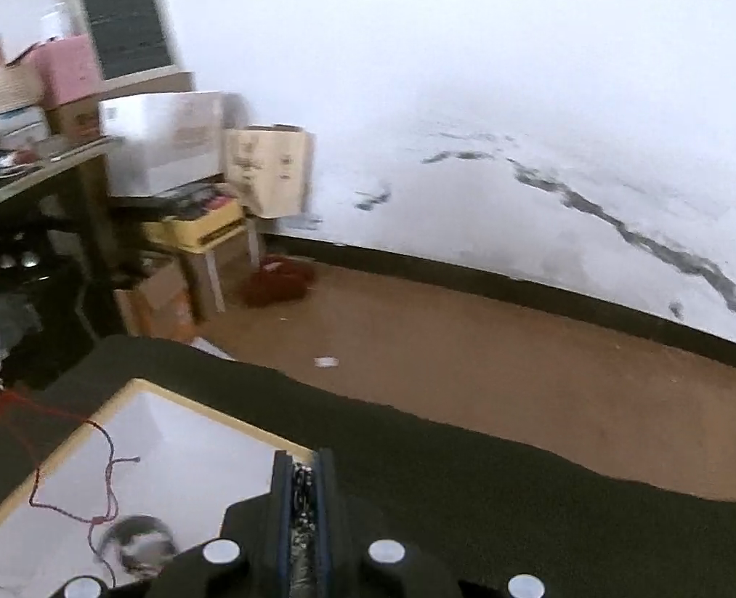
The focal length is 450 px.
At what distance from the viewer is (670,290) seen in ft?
4.51

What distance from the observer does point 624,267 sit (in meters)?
1.43

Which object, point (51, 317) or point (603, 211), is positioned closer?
point (51, 317)

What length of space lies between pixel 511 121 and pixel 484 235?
1.424 feet

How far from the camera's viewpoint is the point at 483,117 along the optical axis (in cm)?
139.0

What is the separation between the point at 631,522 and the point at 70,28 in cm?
188.5

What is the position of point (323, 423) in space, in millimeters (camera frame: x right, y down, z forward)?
(-57, 162, 567)

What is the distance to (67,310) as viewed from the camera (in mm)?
1063

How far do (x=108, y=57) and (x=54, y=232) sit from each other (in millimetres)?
758

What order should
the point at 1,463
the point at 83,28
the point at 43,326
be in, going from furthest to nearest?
the point at 83,28
the point at 43,326
the point at 1,463

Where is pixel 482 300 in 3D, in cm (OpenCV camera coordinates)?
(44.3, -0.2, 168.3)

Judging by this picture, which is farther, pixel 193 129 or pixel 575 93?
pixel 193 129

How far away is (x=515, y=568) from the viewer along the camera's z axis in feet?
1.28

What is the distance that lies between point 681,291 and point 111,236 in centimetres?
211.3

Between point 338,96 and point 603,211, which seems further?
point 338,96

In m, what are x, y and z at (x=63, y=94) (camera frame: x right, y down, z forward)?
(-0.931, -0.706, 1.078)

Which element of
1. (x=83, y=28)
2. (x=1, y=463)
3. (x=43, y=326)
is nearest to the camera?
(x=1, y=463)

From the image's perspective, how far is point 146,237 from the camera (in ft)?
4.82

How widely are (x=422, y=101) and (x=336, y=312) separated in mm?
815

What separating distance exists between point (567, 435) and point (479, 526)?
0.83 meters

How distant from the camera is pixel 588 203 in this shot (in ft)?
4.55

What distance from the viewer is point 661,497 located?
0.45m

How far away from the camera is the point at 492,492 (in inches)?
18.75
